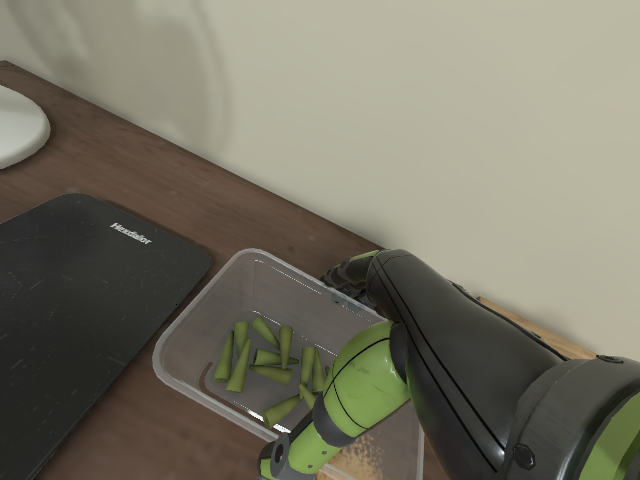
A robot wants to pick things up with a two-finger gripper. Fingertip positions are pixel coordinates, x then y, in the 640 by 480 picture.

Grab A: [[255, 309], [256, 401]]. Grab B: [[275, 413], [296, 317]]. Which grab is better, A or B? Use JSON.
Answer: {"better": "A", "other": "blocked"}

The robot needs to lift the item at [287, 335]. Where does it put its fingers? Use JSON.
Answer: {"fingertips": [[241, 410], [262, 311]]}

